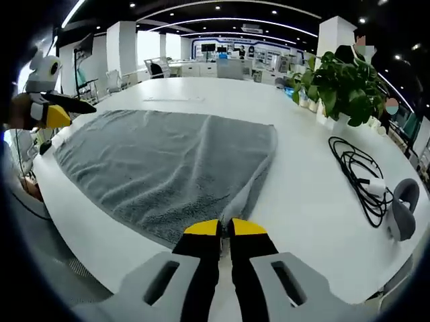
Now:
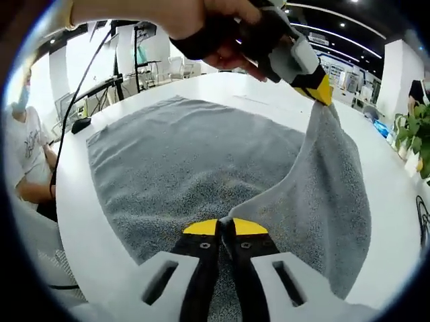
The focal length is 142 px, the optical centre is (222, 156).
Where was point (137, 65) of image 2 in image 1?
[78, 87]
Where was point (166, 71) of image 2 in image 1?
[105, 86]
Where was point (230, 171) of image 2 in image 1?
[121, 142]
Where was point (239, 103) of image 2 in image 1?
[143, 105]
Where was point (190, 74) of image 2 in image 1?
[127, 84]
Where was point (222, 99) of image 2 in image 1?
[133, 105]
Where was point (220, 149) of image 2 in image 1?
[119, 134]
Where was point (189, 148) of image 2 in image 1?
[106, 138]
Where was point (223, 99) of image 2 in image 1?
[134, 105]
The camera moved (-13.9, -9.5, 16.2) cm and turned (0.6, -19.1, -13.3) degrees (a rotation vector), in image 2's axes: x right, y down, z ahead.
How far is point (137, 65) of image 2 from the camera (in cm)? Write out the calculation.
In image 1: (78, 87)
Lens distortion: too large to triangulate
Depth: about 131.0 cm
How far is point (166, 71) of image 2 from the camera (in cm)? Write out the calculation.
In image 1: (105, 86)
Lens distortion: too large to triangulate
Depth: about 275.6 cm
